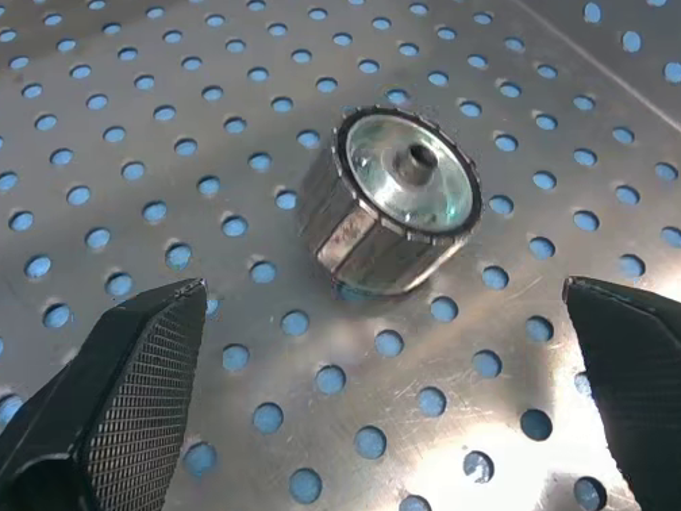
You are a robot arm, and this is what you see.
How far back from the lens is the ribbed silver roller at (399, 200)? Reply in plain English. From where the picture was taken, the ribbed silver roller at (399, 200) is about 10.7 centimeters away.
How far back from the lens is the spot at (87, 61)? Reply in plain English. From where the picture was taken, the spot at (87, 61) is about 16.6 centimeters away.
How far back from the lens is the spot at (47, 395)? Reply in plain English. From where the picture was taken, the spot at (47, 395) is about 6.3 centimeters away.
